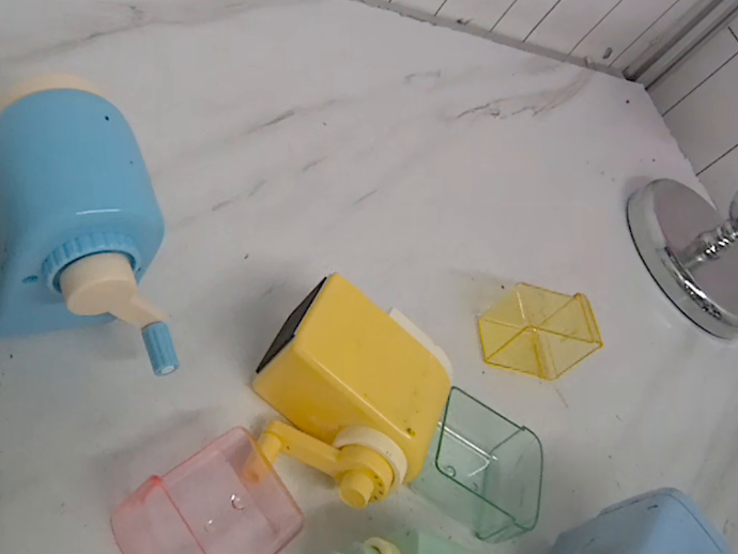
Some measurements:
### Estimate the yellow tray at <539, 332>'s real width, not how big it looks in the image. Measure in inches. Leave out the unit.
2.9

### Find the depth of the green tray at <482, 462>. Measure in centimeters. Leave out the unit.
38.7

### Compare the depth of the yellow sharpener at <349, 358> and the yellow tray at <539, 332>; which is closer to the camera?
yellow sharpener

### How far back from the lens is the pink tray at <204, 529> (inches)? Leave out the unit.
10.6

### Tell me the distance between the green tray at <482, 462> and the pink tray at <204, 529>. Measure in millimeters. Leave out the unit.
178

